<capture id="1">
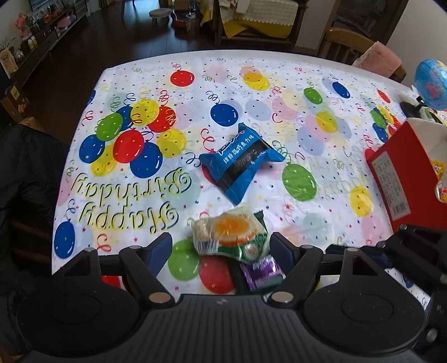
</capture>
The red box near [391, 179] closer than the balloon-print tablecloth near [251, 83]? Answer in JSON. {"estimate": true}
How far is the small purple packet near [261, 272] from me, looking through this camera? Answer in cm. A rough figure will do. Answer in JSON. {"estimate_cm": 18}
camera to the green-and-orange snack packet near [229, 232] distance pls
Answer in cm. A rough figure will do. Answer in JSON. {"estimate_cm": 17}
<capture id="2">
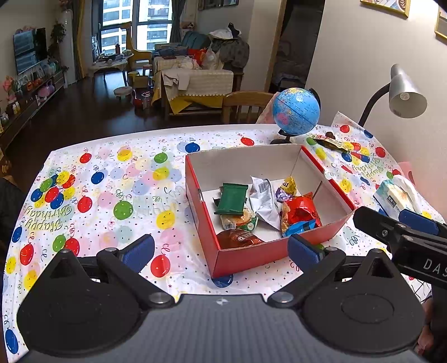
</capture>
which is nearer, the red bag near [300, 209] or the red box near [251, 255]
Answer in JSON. {"estimate": "red box"}
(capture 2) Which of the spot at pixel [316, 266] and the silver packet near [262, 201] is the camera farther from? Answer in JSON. {"estimate": "silver packet near [262, 201]"}
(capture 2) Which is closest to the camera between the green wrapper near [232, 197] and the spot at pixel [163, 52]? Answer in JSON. {"estimate": "green wrapper near [232, 197]"}
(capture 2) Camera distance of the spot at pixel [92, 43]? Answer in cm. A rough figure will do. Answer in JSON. {"estimate_cm": 308}
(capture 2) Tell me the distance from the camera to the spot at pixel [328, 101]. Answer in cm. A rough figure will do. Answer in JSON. {"estimate_cm": 104}
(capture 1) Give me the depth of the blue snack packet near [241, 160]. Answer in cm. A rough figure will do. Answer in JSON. {"estimate_cm": 21}
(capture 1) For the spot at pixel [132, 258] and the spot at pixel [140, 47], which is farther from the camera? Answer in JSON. {"estimate": "spot at pixel [140, 47]"}
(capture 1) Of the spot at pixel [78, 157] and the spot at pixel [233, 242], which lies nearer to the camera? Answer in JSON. {"estimate": "spot at pixel [233, 242]"}
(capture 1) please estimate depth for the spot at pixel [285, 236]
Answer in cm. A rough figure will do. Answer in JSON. {"estimate_cm": 22}
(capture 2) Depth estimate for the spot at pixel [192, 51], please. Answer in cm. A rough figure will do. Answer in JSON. {"estimate_cm": 231}
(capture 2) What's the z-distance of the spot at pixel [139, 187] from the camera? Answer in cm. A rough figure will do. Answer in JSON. {"estimate_cm": 46}
